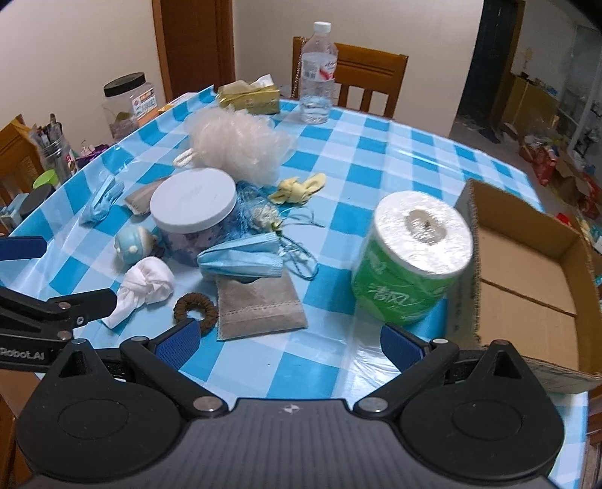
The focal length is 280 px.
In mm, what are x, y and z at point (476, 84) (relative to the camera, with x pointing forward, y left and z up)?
(2523, -2382, 2269)

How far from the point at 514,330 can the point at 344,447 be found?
33.6 centimetres

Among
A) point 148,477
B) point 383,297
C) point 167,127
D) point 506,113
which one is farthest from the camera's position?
point 506,113

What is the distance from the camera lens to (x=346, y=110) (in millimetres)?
606

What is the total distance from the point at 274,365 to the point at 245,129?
10.71 inches

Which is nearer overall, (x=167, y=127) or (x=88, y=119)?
(x=167, y=127)

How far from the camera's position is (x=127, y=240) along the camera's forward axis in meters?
0.280

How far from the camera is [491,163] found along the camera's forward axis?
51.8 centimetres

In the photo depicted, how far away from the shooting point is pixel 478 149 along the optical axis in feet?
7.183

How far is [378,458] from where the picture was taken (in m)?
0.040

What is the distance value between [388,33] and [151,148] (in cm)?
185.6

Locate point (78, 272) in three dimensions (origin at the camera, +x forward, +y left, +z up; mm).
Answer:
(297, 288, -19)

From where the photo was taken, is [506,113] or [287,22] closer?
[287,22]

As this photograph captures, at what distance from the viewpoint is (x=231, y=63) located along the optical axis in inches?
70.79

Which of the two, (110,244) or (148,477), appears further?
(110,244)

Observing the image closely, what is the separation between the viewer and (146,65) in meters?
1.067

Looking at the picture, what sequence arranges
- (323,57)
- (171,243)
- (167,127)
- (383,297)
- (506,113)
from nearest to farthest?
(383,297) → (171,243) → (323,57) → (167,127) → (506,113)

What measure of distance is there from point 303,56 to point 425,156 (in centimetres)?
31.1

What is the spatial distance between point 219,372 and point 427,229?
228mm

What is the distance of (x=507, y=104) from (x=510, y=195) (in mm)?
3579

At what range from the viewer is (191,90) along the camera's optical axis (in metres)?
1.942

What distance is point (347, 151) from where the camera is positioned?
477mm

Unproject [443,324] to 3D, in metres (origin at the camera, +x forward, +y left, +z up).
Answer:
(0.275, -0.167, -0.073)
